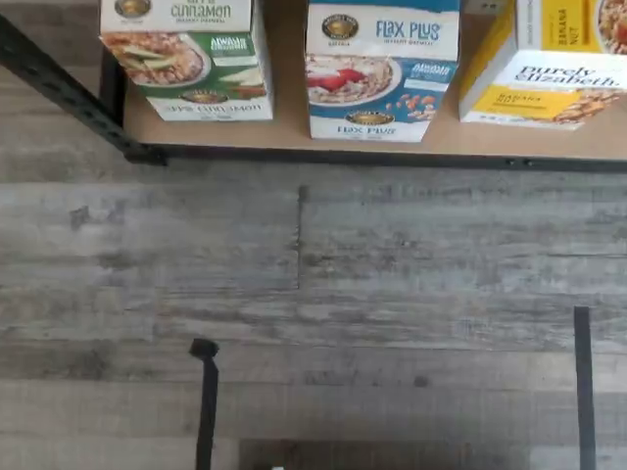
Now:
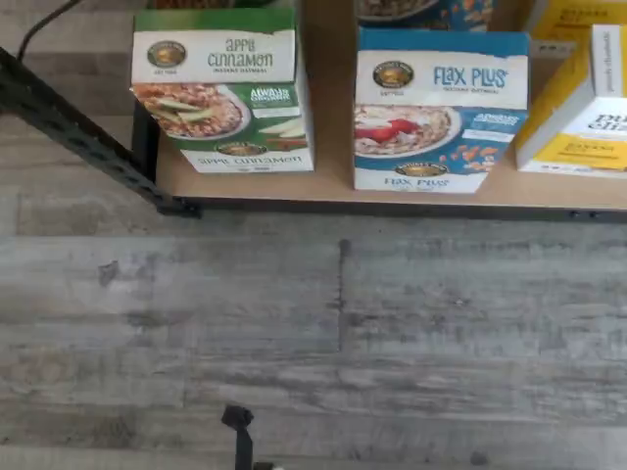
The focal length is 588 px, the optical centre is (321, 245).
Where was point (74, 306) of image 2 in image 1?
[47, 249]
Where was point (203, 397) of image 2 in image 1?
[172, 331]
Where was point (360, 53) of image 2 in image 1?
[310, 6]
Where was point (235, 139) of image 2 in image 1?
[198, 87]
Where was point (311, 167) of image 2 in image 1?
[270, 116]
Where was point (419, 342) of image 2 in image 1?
[370, 279]
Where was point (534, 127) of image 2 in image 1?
[473, 79]
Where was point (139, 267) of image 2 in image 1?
[109, 212]
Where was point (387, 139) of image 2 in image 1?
[337, 88]
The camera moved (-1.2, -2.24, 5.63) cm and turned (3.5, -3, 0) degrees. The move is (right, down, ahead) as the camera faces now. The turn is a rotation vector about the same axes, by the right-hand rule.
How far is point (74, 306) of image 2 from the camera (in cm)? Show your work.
Same point in image 1: (47, 249)
Lens distortion: small
Corrected for the turn = (47, 249) rotated by (-3.5, 3, 0) degrees = (83, 284)
Parallax in y = 284 - 306 = -22 px
Pixels from centre = 284 - 245 = 39 px
Depth = (focal length × move down - pixels from centre × move ahead) / parallax = (588 × (-2.24) - 39 × 5.63) / (-22) = (-1317.12 - 219.57) / (-22) = -1536.69 / (-22) = 69.8 cm
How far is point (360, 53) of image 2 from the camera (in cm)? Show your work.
Same point in image 1: (310, 6)
Lens distortion: small
Corrected for the turn = (310, 6) rotated by (-3.5, 3, 0) degrees = (341, 47)
Parallax in x = 341 - 360 = -19 px
Pixels from centre = 341 - 321 = 20 px
Depth = (focal length × move right - pixels from centre × move ahead) / parallax = (588 × (-1.2) - 20 × 5.63) / (-19) = (-705.6 - 112.6) / (-19) = -818.2 / (-19) = 43.1 cm
